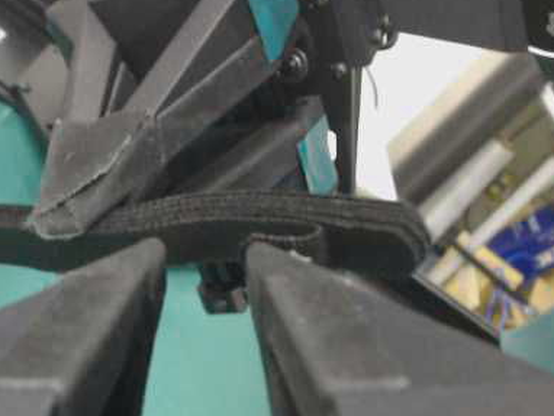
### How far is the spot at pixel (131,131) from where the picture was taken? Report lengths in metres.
approx. 0.167 metres

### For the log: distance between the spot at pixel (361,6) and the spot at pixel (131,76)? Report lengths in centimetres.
approx. 6.5 centimetres

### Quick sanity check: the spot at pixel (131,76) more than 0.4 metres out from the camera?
no

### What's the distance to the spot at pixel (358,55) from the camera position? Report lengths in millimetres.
approx. 240 millimetres

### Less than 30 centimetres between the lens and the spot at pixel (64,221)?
yes

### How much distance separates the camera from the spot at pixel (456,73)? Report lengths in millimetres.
approx. 3085 millimetres

